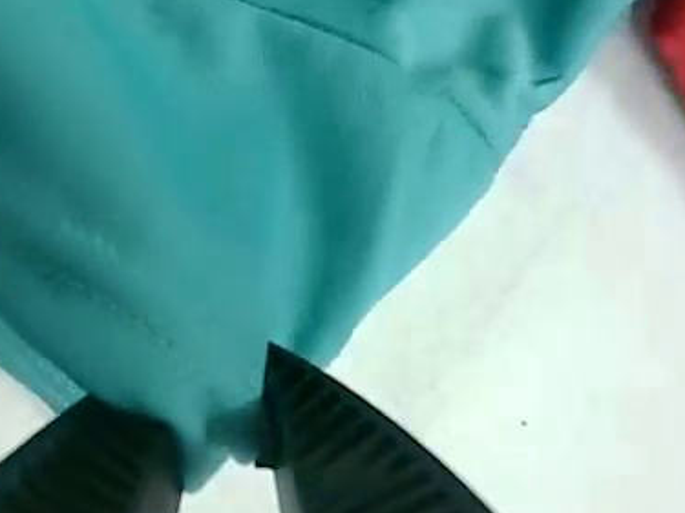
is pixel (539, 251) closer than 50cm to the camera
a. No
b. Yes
b

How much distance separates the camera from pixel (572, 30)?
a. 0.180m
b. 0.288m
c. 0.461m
a

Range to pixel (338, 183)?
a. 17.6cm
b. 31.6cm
a

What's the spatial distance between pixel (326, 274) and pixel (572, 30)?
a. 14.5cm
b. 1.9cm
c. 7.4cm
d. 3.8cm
c

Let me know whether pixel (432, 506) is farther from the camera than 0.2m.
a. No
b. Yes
a

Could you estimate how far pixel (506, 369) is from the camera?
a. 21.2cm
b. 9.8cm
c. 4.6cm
a

